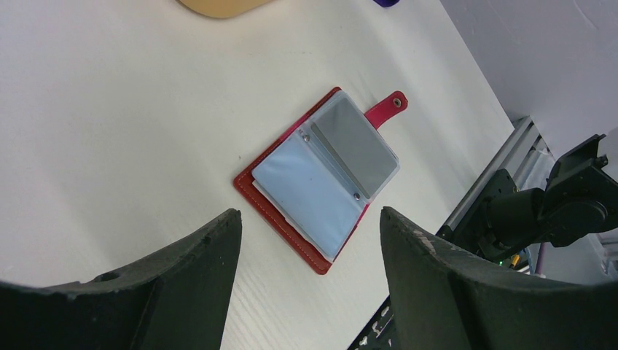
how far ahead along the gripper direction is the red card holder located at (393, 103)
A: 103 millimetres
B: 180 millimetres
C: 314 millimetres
B
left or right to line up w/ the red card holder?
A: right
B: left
A
